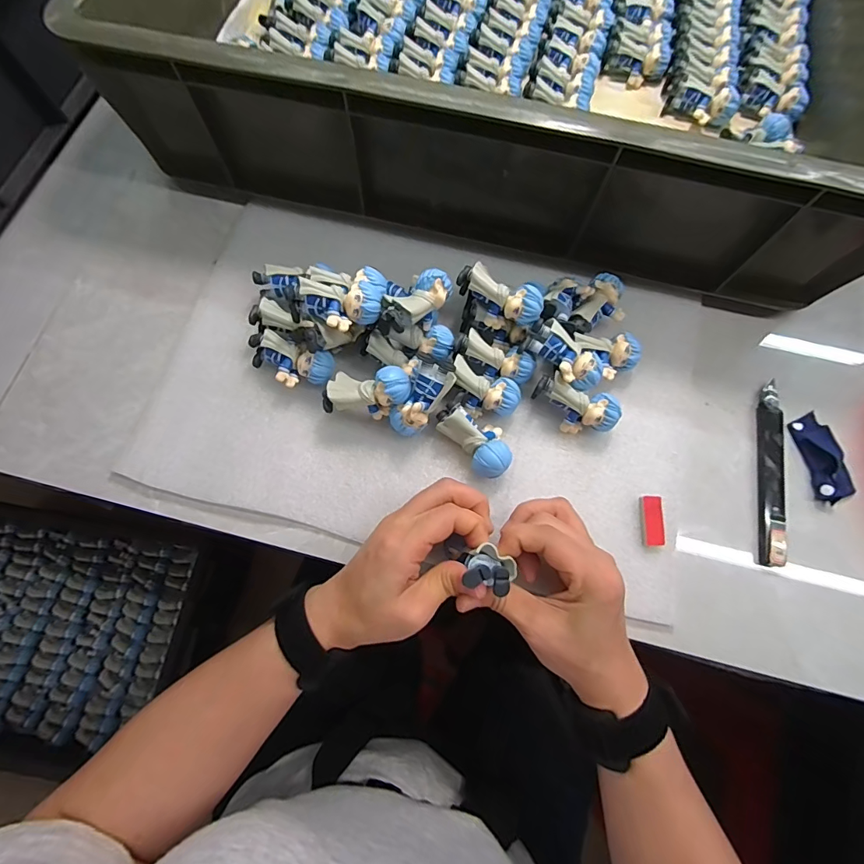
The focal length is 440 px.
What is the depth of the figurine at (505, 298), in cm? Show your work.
Endpoints: (457, 276), (541, 313)
True size ≈ 6.7 cm
Size in pixels = √((541 - 457)² + (313 - 276)²) = 92 px
Distance = focal length × true size / size in pixels = 440 × 6.7 / 92 = 32.0 cm
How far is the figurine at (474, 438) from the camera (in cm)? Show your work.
Endpoints: (447, 407), (504, 473)
True size ≈ 6.4 cm
Size in pixels = √((504 - 447)² + (473 - 407)²) = 87 px
Distance = focal length × true size / size in pixels = 440 × 6.4 / 87 = 32.4 cm
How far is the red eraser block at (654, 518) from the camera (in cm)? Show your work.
Endpoints: (650, 495), (654, 548)
True size ≈ 3.8 cm
Size in pixels = √((654 - 650)² + (548 - 495)²) = 53 px
Distance = focal length × true size / size in pixels = 440 × 3.8 / 53 = 31.5 cm
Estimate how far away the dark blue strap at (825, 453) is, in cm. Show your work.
Endpoints: (805, 414), (839, 502)
True size ≈ 7.0 cm
Size in pixels = √((839 - 805)² + (502 - 414)²) = 94 px
Distance = focal length × true size / size in pixels = 440 × 7.0 / 94 = 32.8 cm
